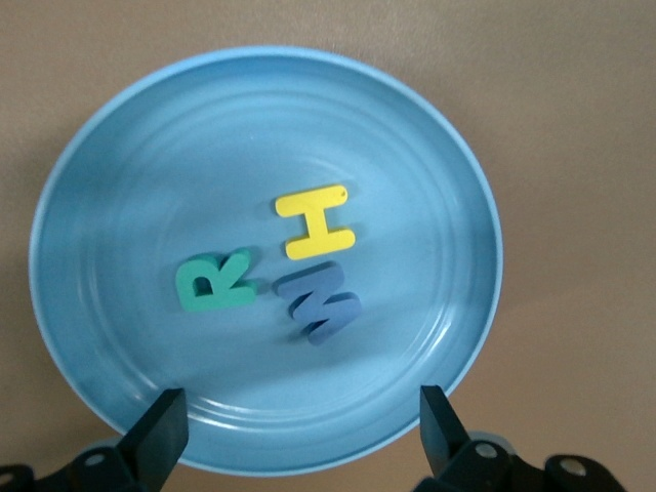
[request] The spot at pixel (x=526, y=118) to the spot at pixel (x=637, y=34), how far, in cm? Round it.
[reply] Around 6 cm
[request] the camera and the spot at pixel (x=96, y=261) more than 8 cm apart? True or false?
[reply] True
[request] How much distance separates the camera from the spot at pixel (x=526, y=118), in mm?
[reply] Around 184 mm
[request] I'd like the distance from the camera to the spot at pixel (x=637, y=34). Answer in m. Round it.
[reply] Around 0.18 m
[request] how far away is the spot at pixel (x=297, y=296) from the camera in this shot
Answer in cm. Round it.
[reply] Around 19 cm
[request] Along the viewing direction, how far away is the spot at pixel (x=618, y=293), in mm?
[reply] Around 224 mm
